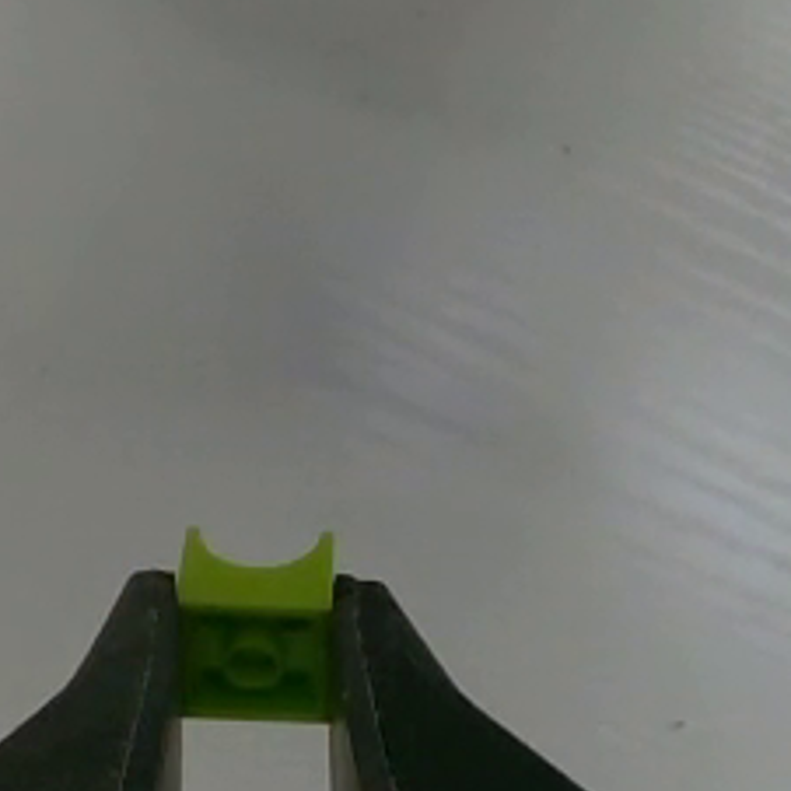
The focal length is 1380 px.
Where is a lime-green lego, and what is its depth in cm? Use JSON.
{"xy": [257, 621], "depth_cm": 13.5}
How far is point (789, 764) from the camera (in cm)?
23.7
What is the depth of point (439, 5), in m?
0.19
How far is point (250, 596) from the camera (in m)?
0.14
